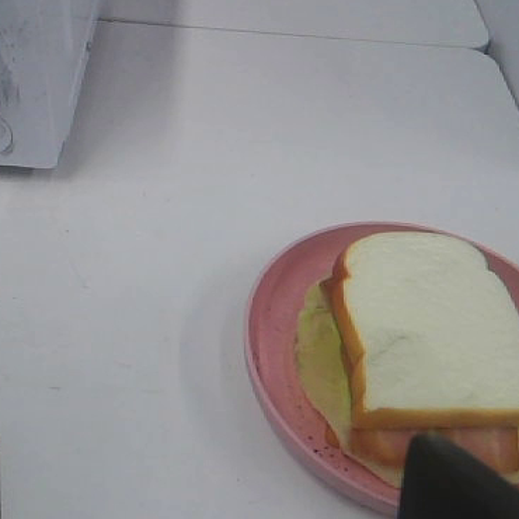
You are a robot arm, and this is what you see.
### Estimate the straight-line distance from the gripper tips to the sandwich at pixel (435,345). Tell me briefly.
Straight-line range from the fingertips to the sandwich at pixel (435,345): 11.8 inches.

